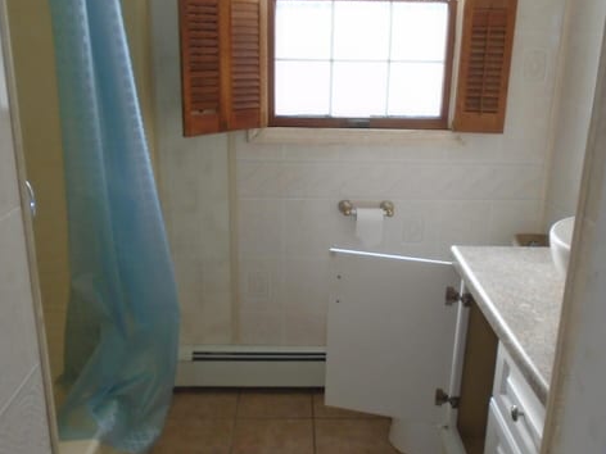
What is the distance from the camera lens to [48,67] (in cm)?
209

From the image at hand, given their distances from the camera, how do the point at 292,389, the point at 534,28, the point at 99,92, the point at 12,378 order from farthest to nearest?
1. the point at 292,389
2. the point at 534,28
3. the point at 99,92
4. the point at 12,378

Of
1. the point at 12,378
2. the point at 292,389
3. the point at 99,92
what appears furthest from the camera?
the point at 292,389

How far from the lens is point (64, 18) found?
157cm

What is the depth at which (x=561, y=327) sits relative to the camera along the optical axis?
30.3 inches

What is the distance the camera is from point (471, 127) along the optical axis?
2.38 m

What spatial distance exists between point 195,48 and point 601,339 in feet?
6.23

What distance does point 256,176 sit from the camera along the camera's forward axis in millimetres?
2493

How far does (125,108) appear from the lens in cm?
179

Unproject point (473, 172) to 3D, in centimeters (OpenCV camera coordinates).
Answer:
(69, -22, 250)

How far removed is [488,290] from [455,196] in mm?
897

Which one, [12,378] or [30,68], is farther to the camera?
[30,68]

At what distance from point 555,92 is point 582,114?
7.8 inches

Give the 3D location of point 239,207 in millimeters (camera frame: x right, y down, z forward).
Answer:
(-256, -80, 2527)

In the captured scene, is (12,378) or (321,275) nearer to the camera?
(12,378)

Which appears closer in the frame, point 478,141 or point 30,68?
point 30,68

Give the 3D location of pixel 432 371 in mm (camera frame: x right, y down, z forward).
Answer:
(428, 479, 2061)

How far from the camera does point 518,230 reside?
8.39 feet

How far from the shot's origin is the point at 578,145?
2258 millimetres

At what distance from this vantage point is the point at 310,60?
8.04 ft

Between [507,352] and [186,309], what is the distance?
158 centimetres

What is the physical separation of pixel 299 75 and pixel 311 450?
4.77 feet

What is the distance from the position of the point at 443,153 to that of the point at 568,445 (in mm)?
1856
